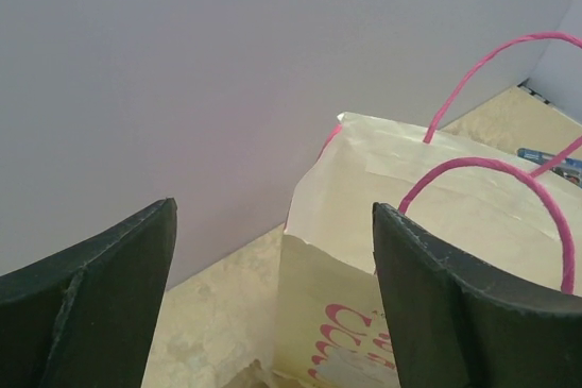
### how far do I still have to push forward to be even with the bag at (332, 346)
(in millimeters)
10 mm

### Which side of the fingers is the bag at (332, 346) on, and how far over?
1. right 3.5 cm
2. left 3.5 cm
1

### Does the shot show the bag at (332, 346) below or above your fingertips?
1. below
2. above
1

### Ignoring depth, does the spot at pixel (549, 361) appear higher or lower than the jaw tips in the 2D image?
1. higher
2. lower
2

